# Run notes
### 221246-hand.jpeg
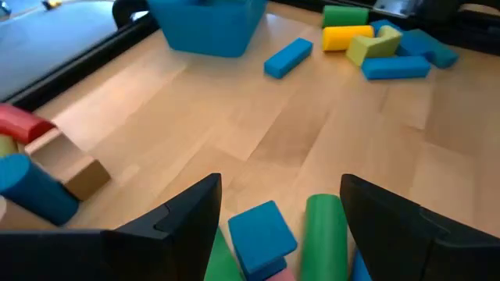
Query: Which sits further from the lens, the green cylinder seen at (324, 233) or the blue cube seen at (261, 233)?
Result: green cylinder
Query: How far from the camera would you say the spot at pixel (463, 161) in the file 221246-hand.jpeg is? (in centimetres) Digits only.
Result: 23.6
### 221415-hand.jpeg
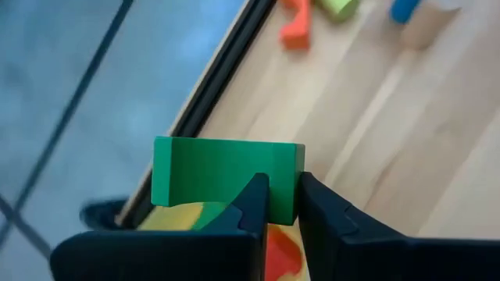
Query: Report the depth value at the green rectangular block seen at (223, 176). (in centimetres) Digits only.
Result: 11.2
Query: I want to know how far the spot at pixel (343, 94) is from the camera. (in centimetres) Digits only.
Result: 25.9
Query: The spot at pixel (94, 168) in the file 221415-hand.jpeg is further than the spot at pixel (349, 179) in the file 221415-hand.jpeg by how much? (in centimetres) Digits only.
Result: 110.1
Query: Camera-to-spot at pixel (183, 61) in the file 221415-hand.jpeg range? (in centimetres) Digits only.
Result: 127.2
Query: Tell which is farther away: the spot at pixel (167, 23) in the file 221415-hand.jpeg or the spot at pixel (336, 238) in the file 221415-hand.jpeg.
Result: spot at pixel (167, 23) in the file 221415-hand.jpeg
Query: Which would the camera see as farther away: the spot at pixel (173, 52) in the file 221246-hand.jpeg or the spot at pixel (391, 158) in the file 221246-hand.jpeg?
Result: spot at pixel (173, 52) in the file 221246-hand.jpeg
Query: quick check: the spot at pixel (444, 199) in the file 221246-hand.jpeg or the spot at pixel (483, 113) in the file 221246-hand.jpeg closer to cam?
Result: spot at pixel (444, 199) in the file 221246-hand.jpeg
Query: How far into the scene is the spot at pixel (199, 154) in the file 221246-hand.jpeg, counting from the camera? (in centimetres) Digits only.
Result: 24.3
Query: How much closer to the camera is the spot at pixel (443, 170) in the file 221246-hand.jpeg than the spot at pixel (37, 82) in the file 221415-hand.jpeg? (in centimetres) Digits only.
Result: 132.5
